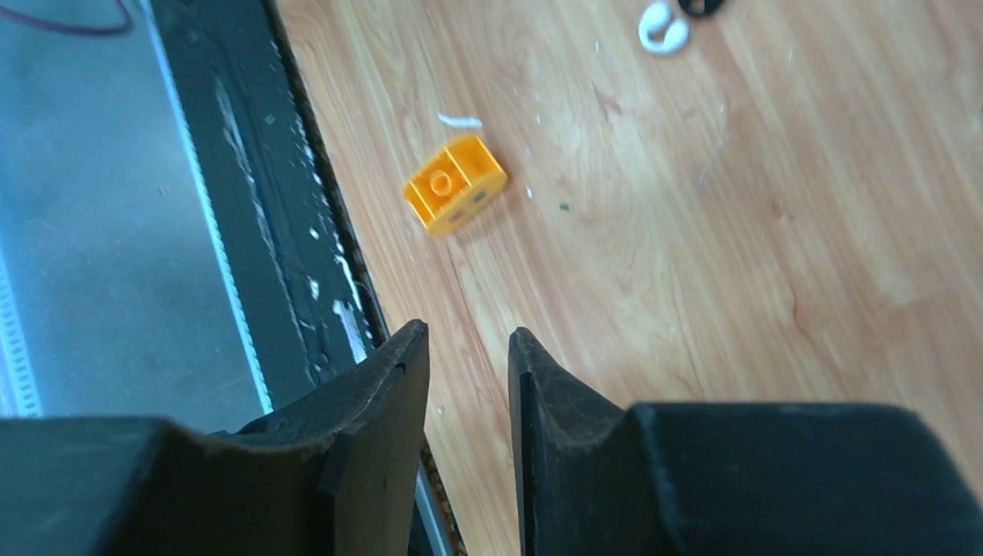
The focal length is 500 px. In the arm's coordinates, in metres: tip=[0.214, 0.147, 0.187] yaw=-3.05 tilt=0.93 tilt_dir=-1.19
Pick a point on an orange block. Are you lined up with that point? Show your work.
Orange block: at (459, 182)
Going straight down, the gripper lands at: (579, 302)
Offset right in the image ≈ -0.066 m
Offset up in the image ≈ 0.074 m
Image right, in the arm's axes = (cos(yaw), sin(yaw)) = (cos(-3.05), sin(-3.05)) = (-0.996, -0.091)
Image up, in the arm's axes = (-sin(yaw), cos(yaw)) = (0.091, -0.996)
Move = offset right · image right + offset up · image up = -0.066 · (-0.996, -0.091) + 0.074 · (0.091, -0.996) = (0.072, -0.068) m
New position = tip + move = (0.214, 0.147) + (0.072, -0.068) = (0.286, 0.079) m
Distance to move = √(0.072² + (-0.068)²) = 0.099 m
Lined up (within 0.02 m)? 0.099 ≥ 0.02, so no
